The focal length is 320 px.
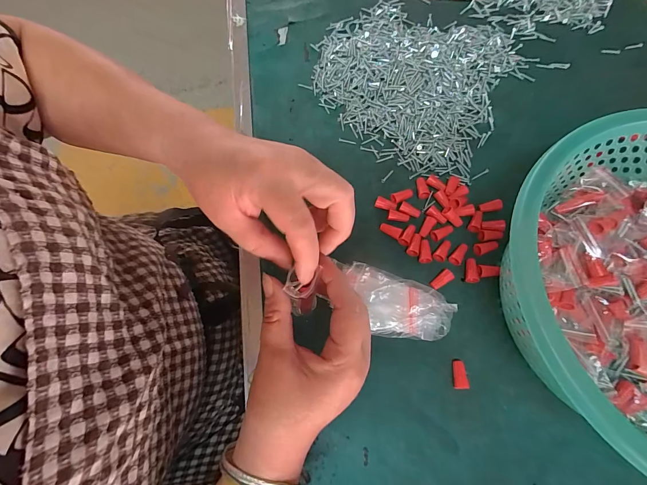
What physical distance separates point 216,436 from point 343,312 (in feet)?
0.890

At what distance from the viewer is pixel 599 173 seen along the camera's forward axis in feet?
0.968

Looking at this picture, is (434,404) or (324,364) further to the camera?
(434,404)

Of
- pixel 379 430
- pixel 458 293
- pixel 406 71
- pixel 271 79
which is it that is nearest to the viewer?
pixel 379 430

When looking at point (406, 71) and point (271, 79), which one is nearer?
point (406, 71)

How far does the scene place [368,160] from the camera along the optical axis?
0.372 meters

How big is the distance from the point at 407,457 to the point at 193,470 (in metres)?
0.245

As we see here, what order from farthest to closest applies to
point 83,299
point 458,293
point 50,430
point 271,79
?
point 271,79 → point 458,293 → point 83,299 → point 50,430

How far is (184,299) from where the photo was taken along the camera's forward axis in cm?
30.3

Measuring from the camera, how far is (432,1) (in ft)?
1.530

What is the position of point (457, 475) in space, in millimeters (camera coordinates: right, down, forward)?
(108, 188, 259)

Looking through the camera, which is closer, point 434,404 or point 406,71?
point 434,404

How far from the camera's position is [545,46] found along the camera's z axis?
1.413 ft

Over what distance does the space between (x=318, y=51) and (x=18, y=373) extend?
17.58 inches

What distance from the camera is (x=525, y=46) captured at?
1.402 feet

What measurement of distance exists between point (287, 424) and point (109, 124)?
0.262m

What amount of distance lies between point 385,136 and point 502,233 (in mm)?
168

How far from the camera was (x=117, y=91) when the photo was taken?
0.253m

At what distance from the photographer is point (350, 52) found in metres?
0.396

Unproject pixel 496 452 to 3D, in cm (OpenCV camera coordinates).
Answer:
(14.3, 17.5, 26.6)

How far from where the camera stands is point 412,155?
0.365 meters

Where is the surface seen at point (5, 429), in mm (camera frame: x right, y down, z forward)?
(-139, 82, 140)

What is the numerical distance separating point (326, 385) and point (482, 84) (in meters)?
0.404
